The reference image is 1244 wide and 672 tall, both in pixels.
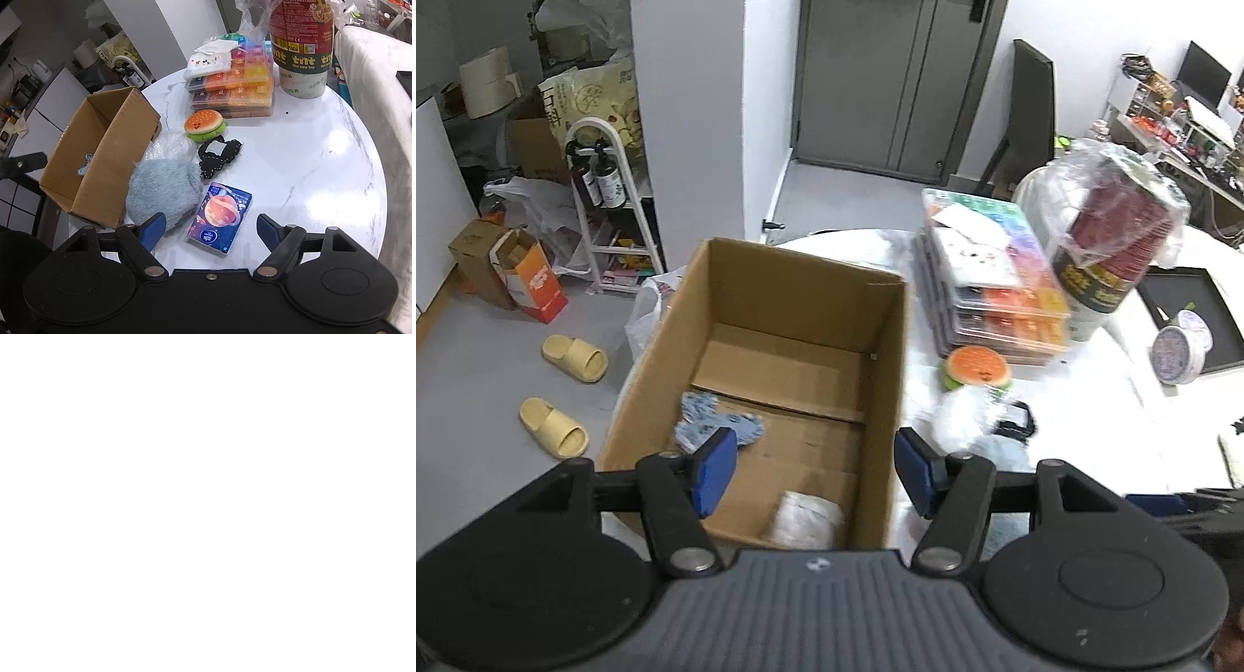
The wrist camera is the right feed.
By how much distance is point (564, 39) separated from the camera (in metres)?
1.35

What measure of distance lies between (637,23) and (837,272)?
78.5 cm

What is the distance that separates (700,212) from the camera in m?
1.04

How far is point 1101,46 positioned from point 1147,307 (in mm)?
1234

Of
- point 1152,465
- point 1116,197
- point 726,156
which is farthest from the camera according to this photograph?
point 726,156

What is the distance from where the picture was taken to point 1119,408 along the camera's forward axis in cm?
37.9

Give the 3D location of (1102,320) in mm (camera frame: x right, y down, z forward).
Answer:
(308, -17, 403)

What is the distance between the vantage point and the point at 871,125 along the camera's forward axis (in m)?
1.72

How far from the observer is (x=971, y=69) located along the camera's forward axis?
4.698ft

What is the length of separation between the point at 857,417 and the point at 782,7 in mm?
1243

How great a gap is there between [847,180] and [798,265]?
1.65m

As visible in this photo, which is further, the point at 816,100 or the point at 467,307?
the point at 816,100

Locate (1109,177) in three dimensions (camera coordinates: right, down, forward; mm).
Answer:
(257, -145, 304)

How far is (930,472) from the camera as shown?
105 millimetres

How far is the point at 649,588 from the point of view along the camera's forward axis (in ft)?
0.16

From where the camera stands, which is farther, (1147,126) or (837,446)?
(1147,126)

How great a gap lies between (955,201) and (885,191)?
1445 mm

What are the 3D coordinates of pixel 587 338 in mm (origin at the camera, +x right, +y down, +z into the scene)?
(-746, 7, 1150)

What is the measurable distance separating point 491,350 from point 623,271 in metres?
0.55

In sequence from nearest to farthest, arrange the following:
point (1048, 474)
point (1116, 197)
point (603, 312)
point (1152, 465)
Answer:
point (1048, 474) → point (1116, 197) → point (1152, 465) → point (603, 312)

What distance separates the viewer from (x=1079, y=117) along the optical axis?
4.900ft

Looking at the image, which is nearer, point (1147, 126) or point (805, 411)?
point (805, 411)

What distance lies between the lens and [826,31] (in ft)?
4.52
